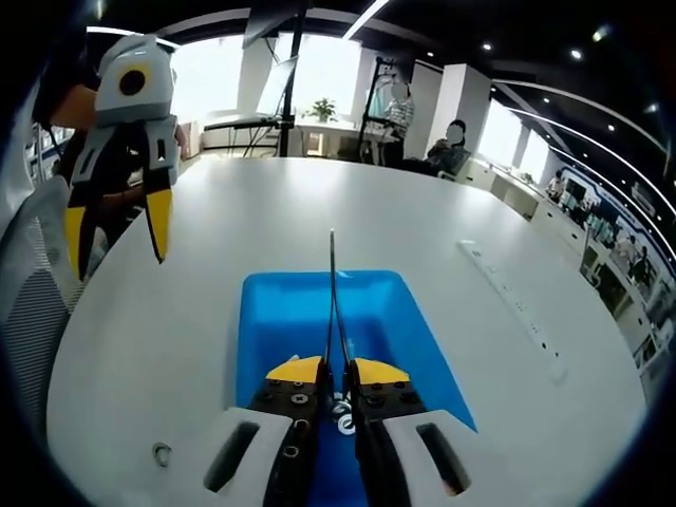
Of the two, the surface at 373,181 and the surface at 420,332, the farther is the surface at 373,181.
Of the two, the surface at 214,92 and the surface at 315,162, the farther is the surface at 214,92.
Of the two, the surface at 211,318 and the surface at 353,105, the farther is the surface at 353,105.
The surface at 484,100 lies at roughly 264.8 centimetres from the camera.
